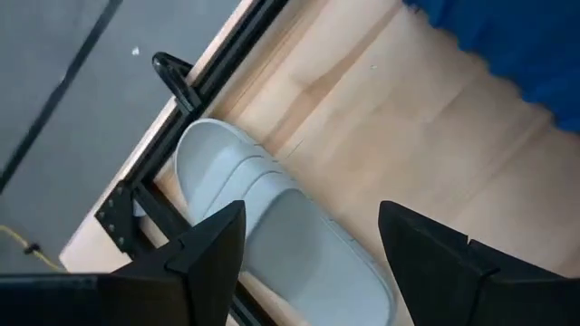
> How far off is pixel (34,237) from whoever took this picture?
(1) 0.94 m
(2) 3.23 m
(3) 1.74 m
(3) 1.74 m
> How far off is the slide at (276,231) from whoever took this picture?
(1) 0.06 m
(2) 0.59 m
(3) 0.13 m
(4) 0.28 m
(4) 0.28 m
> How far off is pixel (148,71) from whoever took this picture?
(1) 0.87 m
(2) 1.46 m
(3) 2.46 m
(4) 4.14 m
(2) 1.46 m
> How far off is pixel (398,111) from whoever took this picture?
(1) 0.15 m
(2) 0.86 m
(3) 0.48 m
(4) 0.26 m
(4) 0.26 m
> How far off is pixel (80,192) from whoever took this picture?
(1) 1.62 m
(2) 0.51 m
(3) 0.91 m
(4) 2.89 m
(1) 1.62 m
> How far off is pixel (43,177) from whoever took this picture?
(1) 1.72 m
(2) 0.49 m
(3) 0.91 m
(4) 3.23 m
(1) 1.72 m
